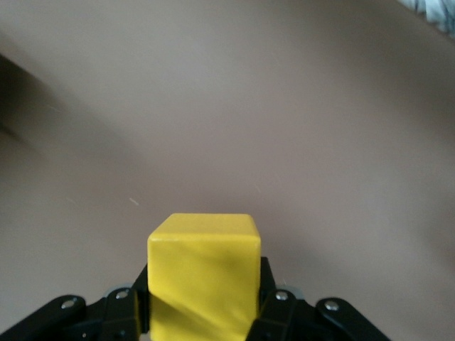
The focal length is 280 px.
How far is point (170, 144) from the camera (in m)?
0.414
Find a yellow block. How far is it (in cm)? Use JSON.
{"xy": [204, 256], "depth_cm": 12.2}
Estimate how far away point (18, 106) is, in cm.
42.0
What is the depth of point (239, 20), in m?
0.392
